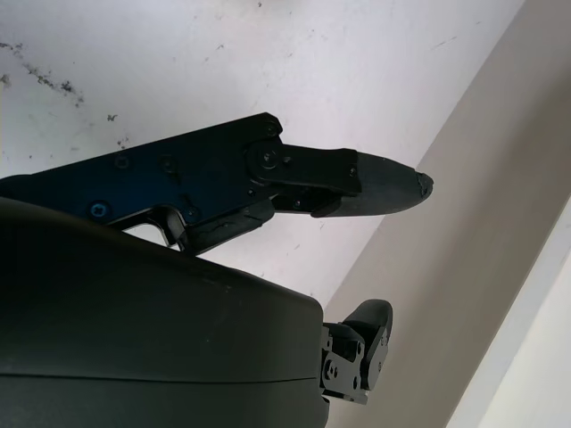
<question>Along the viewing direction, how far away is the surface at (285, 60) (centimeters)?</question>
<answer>About 31.7 centimeters</answer>
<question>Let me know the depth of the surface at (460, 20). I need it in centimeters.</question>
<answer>About 57.0 centimeters</answer>
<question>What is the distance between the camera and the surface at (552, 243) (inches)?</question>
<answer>About 23.4 inches</answer>
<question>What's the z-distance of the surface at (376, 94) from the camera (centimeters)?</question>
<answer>About 46.7 centimeters</answer>
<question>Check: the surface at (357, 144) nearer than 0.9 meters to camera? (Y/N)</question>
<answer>Y</answer>
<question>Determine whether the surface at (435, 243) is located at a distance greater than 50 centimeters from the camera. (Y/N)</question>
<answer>Y</answer>
